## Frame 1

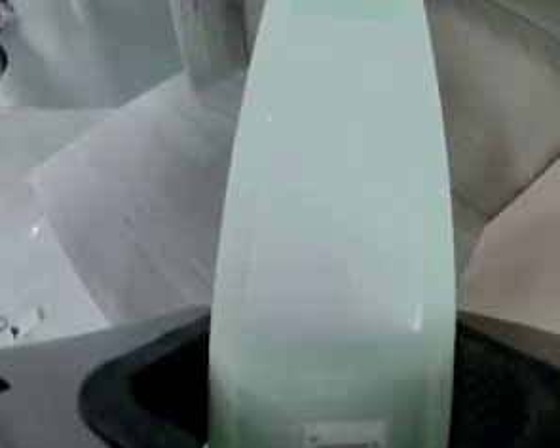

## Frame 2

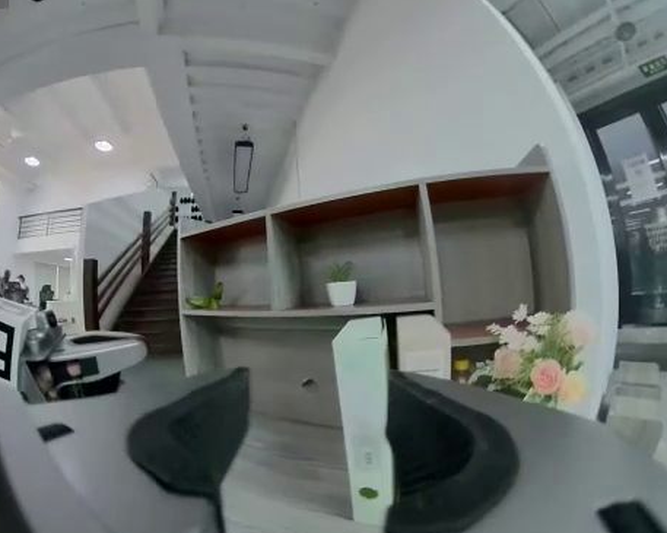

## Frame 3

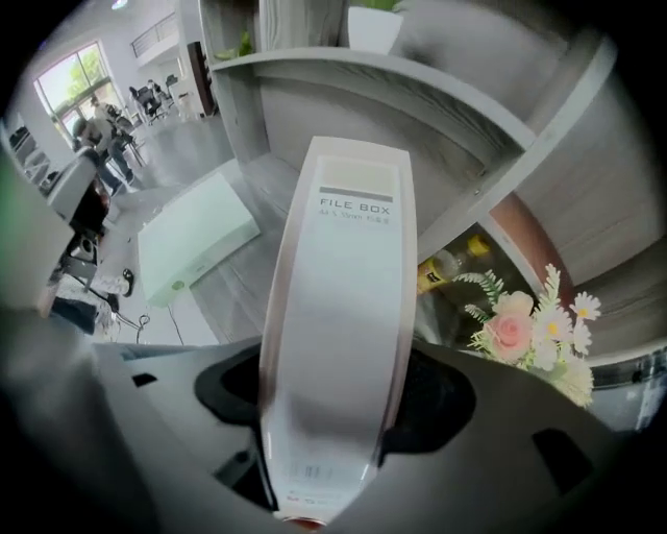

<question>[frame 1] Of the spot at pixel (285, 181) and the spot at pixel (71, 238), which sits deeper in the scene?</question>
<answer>spot at pixel (71, 238)</answer>
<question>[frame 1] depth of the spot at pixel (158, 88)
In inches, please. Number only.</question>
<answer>20.0</answer>
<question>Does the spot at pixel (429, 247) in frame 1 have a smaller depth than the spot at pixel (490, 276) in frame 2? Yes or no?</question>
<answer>yes</answer>
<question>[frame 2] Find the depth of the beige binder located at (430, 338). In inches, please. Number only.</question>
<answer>9.4</answer>
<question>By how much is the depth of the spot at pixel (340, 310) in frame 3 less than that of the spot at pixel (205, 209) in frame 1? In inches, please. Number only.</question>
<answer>13.2</answer>
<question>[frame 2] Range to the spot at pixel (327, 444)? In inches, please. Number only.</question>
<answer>17.6</answer>
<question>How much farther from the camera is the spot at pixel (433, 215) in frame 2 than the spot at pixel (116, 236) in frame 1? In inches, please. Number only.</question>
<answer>3.5</answer>
